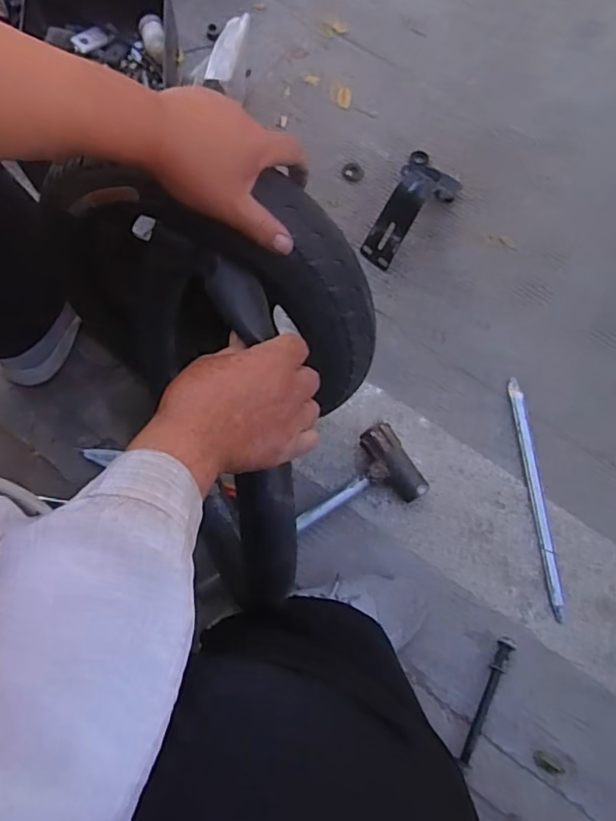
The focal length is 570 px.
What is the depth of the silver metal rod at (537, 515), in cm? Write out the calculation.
Edge pixels: (512, 378), (561, 624)
Real span ~ 30.7 cm
Span in pixels = sqrt((561 - 512)**2 + (624 - 378)**2) = 251 px
Depth = focal length * real span / span in pixels = 570 * 30.7 / 251 = 69.7 cm
